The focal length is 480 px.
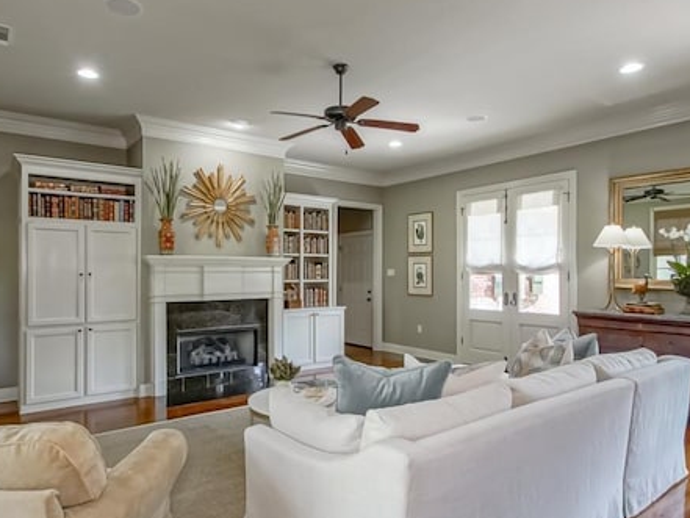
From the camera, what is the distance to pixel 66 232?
4.42 metres

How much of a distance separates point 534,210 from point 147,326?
4464mm

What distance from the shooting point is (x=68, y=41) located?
3169 mm

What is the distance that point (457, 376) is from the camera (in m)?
2.10

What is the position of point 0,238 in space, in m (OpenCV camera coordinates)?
(-3.36, -0.20, 4.60)

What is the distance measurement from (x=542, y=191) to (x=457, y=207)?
3.92 feet

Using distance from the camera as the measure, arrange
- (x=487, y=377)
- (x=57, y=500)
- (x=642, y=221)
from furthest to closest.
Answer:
(x=642, y=221)
(x=487, y=377)
(x=57, y=500)

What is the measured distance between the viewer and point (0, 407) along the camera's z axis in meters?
4.40

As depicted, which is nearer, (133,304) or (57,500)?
(57,500)

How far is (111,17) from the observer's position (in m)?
2.90

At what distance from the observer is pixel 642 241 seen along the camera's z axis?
4.57 m

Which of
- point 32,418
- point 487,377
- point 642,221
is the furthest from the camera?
point 642,221

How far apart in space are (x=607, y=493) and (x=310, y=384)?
1866mm

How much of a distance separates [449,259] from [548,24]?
3.92 metres

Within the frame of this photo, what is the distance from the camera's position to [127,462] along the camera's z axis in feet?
5.10

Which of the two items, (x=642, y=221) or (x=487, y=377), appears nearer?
(x=487, y=377)

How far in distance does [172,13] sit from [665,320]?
14.5 ft

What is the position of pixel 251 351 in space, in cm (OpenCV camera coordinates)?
(-106, 104, 539)

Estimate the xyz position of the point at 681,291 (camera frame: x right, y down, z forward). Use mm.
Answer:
(2986, 294, 4416)

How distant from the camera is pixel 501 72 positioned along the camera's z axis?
379 cm

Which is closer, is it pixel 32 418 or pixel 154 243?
pixel 32 418

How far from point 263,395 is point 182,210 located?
8.55ft

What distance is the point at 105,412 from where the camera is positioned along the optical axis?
425cm
